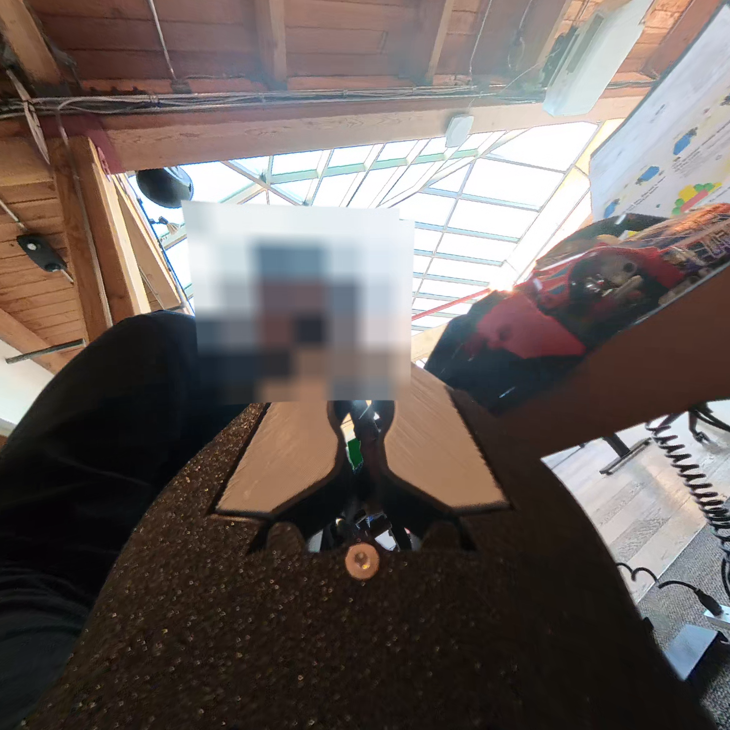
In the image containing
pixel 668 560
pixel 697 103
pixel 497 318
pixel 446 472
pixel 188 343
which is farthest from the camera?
pixel 668 560

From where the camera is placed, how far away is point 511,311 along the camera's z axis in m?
0.14

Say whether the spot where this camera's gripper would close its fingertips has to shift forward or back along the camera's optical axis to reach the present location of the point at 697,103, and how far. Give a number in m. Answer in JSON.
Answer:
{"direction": "forward", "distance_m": 0.364}

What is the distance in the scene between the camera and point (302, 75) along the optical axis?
7.568 ft

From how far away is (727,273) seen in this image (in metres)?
0.09

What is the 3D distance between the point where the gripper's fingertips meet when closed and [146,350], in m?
0.16

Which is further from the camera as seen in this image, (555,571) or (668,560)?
(668,560)

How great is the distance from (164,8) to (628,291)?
2.85 m

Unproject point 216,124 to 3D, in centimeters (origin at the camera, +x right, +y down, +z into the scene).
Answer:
(-87.5, -141.7, 180.5)

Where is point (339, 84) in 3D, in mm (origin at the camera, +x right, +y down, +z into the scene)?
(-199, -2177, 2374)

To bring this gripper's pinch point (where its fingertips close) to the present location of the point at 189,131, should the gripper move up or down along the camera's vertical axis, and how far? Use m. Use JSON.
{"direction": "up", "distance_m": 1.335}

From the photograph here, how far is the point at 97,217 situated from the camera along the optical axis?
4.321 ft

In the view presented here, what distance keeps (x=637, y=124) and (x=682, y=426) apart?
83.06 inches

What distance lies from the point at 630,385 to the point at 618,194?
2.465ft

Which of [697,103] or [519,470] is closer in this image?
[519,470]

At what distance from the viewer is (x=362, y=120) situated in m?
2.21

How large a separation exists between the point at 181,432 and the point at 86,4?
2714 mm

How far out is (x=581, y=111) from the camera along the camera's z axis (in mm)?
2801

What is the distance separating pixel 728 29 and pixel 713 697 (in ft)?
4.18

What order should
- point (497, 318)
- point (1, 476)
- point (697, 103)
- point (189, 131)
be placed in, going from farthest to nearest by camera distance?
1. point (189, 131)
2. point (697, 103)
3. point (1, 476)
4. point (497, 318)

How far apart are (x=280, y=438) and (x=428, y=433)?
0.128ft

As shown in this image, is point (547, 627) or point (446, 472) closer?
point (547, 627)

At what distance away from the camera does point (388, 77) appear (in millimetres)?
2583

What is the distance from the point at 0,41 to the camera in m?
1.45

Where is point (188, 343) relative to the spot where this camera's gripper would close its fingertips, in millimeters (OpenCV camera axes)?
(-170, -7, 144)

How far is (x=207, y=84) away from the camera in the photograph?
2003 mm

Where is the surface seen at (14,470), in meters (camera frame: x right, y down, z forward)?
(-0.187, 0.056, 0.163)
